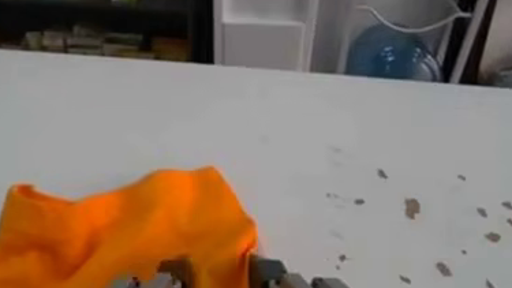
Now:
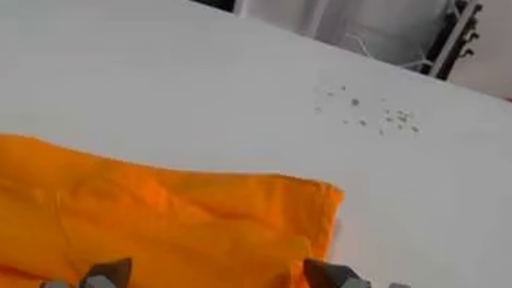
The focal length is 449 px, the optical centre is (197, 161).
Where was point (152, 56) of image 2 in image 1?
hidden
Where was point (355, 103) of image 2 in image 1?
[417, 214]
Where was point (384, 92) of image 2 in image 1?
[463, 161]
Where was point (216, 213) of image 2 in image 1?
out of view
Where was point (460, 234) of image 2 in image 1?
out of view
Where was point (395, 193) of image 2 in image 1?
out of view
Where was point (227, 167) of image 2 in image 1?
out of view
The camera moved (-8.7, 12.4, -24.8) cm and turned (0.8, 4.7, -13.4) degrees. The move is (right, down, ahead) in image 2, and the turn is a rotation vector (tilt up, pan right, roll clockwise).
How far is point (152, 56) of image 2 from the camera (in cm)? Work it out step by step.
Match in image 1: hidden, so can't triangulate
Estimated depth ~ 49.8 cm
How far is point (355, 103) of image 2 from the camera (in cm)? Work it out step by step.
Match in image 1: (417, 214)
Lens distortion: small
Corrected for the turn = (417, 214) rotated by (-0.8, -4.7, 13.4) degrees = (356, 262)
Parallax in y = 262 - 103 = 159 px
Pixels from centre = 262 - 161 = 101 px
Depth = (focal length * move down - pixels from centre * move ahead) / parallax = (449 * 12.4 - 101 * (-24.8)) / 159 = (5567.6 - (-2504.8)) / 159 = 8072.4 / 159 = 50.8 cm
